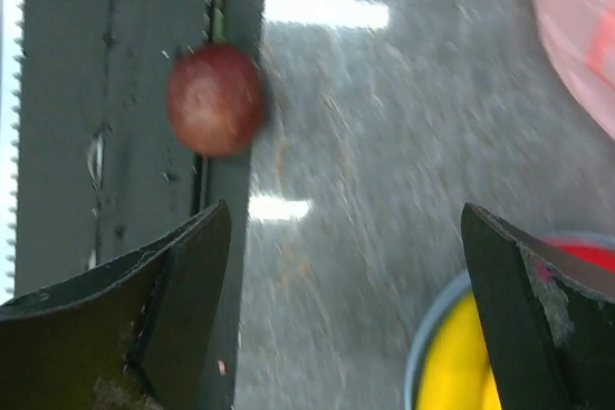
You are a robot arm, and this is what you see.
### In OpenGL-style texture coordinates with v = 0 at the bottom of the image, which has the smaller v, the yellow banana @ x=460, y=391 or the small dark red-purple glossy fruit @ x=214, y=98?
the yellow banana

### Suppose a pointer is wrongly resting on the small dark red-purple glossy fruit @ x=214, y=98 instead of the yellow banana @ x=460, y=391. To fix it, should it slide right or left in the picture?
right

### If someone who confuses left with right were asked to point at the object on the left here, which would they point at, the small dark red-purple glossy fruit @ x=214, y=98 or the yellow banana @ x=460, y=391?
the yellow banana

